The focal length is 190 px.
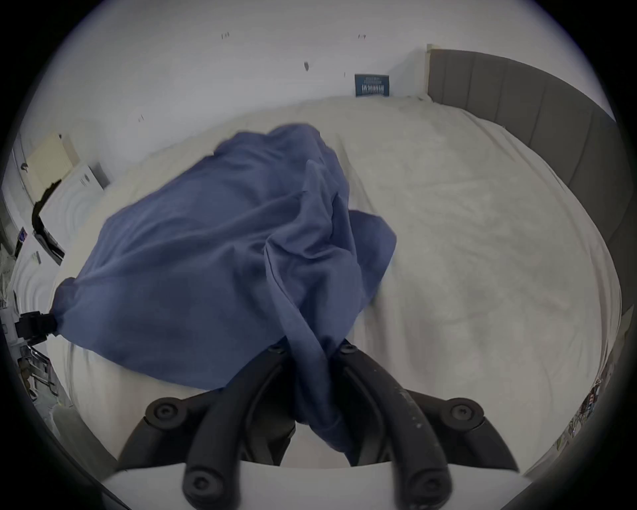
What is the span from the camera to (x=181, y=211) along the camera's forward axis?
0.211 meters

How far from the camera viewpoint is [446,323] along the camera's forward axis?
0.116 metres

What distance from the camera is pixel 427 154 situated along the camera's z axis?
235mm

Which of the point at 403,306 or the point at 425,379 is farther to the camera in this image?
the point at 403,306

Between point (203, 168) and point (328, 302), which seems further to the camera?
point (203, 168)

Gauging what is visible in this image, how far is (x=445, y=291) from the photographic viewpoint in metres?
0.130

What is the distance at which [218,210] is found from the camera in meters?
0.198

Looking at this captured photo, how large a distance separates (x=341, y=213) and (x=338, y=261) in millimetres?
45

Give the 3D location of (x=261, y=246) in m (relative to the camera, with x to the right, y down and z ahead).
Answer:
(-0.050, -0.008, 0.159)

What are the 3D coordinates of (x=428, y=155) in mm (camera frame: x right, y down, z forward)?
(171, -156, 235)

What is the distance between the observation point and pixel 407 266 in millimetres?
147

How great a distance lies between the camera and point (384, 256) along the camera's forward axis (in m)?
0.145

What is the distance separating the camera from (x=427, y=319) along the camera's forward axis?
12.1cm

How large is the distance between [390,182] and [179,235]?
9.91 inches

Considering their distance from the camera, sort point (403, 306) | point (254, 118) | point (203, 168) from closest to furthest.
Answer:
1. point (403, 306)
2. point (203, 168)
3. point (254, 118)

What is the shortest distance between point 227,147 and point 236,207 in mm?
150

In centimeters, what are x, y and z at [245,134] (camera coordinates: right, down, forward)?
(-12.3, -20.4, 26.0)

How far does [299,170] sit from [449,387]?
9.79 inches

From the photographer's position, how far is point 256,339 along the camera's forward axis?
0.412 feet

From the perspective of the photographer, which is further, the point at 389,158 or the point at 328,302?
the point at 389,158

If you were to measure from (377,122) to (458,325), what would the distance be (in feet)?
1.333

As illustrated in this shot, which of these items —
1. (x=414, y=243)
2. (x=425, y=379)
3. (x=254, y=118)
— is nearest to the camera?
(x=425, y=379)

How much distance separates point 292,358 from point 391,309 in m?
0.081
